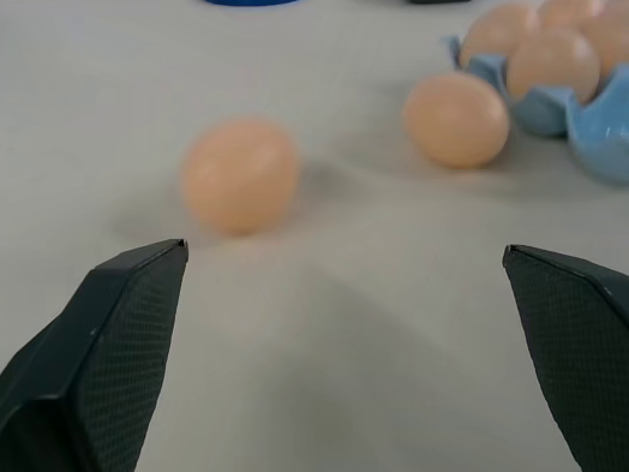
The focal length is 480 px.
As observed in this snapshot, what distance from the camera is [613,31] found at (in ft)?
0.735

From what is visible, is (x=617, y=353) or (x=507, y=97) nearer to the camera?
(x=617, y=353)

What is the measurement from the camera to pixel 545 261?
0.285 feet

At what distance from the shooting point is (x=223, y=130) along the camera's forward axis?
0.173m

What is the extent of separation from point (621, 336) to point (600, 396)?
0.40 inches

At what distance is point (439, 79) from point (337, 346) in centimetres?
13.1

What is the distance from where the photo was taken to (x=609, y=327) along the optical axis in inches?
2.69

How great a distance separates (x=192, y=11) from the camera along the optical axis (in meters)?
0.481

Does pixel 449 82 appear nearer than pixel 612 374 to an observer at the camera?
No

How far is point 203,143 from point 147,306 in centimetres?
10.4

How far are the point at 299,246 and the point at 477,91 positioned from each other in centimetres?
10.3

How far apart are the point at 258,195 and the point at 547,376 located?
0.348 ft

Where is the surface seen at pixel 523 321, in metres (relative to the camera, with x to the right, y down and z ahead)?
(0.042, 0.017, 0.094)

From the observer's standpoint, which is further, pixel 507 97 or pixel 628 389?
pixel 507 97

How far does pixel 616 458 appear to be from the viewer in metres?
0.067

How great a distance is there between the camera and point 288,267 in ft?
0.565

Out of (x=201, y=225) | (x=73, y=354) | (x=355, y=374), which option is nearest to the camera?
(x=73, y=354)

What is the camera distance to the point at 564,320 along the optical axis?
0.259 feet

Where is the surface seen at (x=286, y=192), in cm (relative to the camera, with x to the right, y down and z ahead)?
(-1.0, -1.6, 17.2)

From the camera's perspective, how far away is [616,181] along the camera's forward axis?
20.8 cm

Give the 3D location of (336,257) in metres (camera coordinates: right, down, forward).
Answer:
(0.008, 0.008, 0.176)

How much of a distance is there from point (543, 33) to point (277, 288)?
0.182 metres

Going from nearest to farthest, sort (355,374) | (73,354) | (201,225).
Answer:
(73,354) < (355,374) < (201,225)
